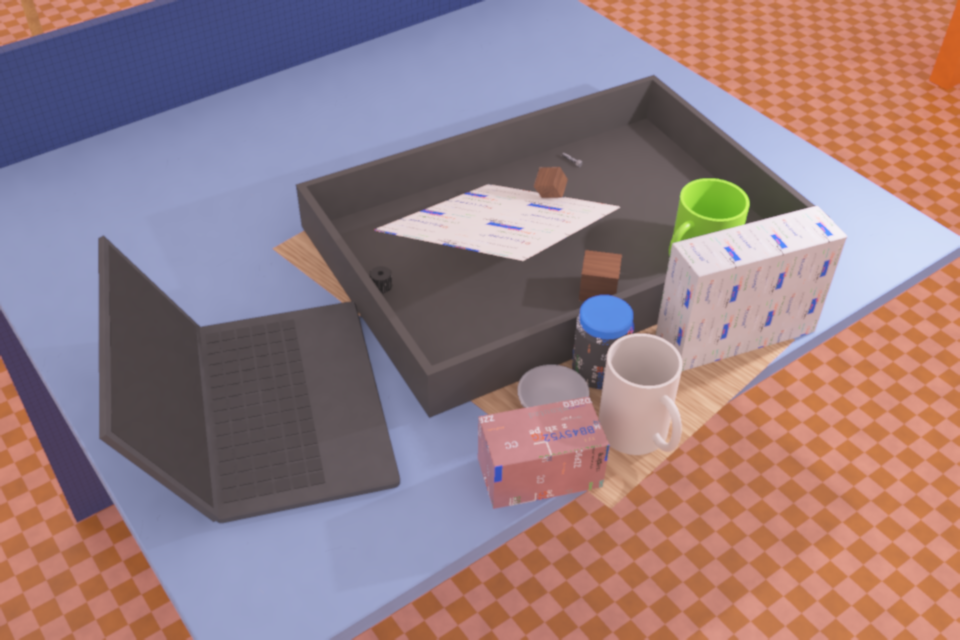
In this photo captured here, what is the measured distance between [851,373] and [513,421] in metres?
1.539

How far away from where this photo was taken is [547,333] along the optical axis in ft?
4.067

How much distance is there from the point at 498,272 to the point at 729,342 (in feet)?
1.058

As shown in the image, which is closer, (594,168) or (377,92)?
(594,168)

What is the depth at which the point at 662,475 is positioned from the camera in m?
2.212

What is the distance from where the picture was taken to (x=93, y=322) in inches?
52.64

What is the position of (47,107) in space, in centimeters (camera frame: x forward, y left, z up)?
(155.4, 64.5, 31.7)

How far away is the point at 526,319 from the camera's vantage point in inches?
52.99

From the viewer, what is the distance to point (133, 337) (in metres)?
1.131

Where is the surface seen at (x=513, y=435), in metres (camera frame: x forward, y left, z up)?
(1.116, -0.036, -0.124)

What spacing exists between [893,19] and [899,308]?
1.495 metres

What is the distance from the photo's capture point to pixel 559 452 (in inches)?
43.33

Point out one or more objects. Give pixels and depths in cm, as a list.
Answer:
- gear [381, 278]: 136.3 cm

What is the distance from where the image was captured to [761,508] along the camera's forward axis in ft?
7.069

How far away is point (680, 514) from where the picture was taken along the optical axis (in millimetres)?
2142

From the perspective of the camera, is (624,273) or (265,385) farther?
(624,273)

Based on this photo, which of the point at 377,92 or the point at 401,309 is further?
the point at 377,92

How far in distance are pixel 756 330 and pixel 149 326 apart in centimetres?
72.4
